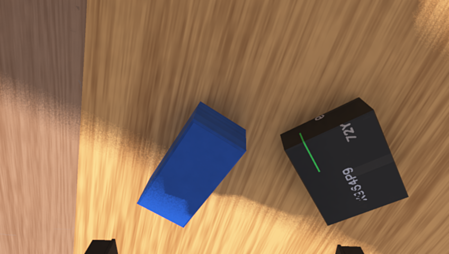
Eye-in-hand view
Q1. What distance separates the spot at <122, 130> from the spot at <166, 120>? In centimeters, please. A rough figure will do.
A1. 3 cm.

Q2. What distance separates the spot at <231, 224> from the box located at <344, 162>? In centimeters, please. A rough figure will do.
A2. 10 cm.

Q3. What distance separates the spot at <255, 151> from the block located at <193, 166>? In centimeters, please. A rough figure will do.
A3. 5 cm.

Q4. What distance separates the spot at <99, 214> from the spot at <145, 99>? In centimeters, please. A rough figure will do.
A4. 11 cm.

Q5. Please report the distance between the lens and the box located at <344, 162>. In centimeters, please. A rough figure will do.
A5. 15 cm.

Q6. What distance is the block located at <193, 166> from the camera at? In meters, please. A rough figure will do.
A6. 0.15 m.

